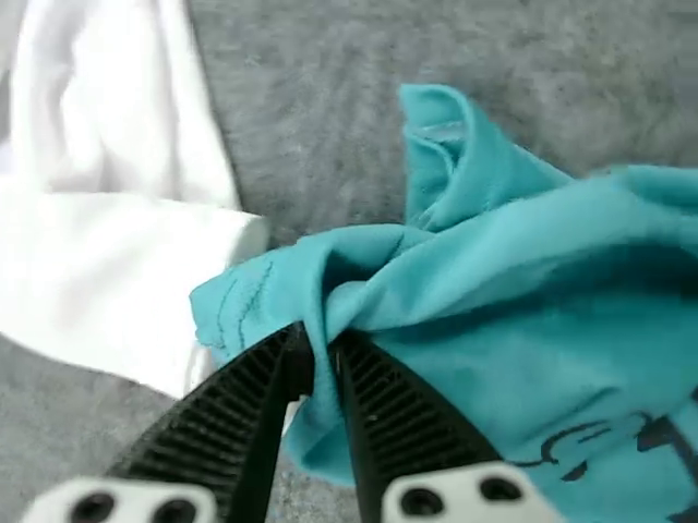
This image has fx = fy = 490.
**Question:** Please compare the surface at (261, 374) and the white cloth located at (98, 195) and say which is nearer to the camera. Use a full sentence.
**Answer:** When the surface at (261, 374) and the white cloth located at (98, 195) are compared by distance to the camera, the closer is the surface at (261, 374).

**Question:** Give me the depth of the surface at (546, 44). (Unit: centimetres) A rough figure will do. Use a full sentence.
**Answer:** Relative to the camera, the surface at (546, 44) sits at a depth of 16 centimetres.

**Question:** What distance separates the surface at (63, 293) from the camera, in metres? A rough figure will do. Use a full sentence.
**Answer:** The z-distance from the camera to the surface at (63, 293) is 0.16 metres.

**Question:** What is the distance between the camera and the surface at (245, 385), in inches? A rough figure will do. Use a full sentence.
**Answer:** The z-distance from the camera to the surface at (245, 385) is 4 inches.

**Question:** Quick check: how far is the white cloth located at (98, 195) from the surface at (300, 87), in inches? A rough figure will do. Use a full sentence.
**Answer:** The 3D distance between the white cloth located at (98, 195) and the surface at (300, 87) comes to 3 inches.

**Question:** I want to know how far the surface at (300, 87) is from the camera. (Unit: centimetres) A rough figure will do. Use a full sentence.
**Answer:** In camera coordinates, the surface at (300, 87) has a depth of 17 centimetres.

